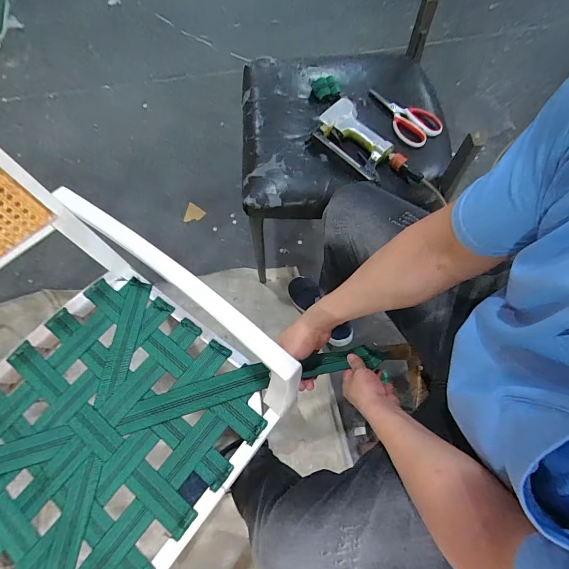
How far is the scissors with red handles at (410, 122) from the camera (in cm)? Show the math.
Opposite edges: (369, 96), (443, 123)
Physical size ≈ 17.4 cm
Size in the image = sqrt((443 - 369)^2 + (123 - 96)^2) = 79 px
Focal length ≈ 330 px
Depth = focal length * physical size / size in the image = 330 * 17.4 / 79 = 72.7 cm
